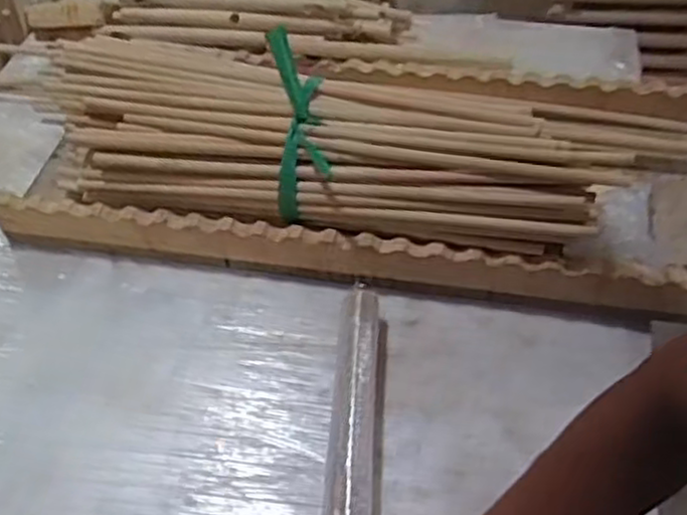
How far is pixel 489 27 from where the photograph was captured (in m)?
1.162

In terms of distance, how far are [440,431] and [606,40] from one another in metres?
0.812

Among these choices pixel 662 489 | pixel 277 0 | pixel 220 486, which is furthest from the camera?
pixel 277 0

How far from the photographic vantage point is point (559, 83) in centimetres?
100.6

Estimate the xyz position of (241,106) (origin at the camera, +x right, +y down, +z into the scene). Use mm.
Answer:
(-122, -182, 910)

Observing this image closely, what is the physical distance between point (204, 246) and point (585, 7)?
1.440 m

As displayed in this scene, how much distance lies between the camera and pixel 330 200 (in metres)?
0.855

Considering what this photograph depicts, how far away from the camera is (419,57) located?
109.4cm

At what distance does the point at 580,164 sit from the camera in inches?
32.42

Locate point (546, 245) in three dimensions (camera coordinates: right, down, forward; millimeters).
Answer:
(221, -13, 817)

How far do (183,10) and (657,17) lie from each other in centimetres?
133.5

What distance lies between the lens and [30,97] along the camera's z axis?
46.28 inches

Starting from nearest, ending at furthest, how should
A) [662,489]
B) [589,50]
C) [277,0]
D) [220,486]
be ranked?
1. [662,489]
2. [220,486]
3. [277,0]
4. [589,50]

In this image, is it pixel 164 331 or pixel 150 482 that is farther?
pixel 164 331

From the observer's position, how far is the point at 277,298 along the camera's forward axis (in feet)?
2.956

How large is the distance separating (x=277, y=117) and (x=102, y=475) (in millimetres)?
435

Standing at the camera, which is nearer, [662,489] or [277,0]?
[662,489]

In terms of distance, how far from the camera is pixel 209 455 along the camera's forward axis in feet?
2.522

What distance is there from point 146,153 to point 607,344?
573 mm

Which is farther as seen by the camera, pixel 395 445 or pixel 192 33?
pixel 192 33

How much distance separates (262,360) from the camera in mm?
840

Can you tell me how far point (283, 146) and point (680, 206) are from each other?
50.0 centimetres

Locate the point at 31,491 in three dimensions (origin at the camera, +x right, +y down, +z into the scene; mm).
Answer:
(-308, 231, 754)
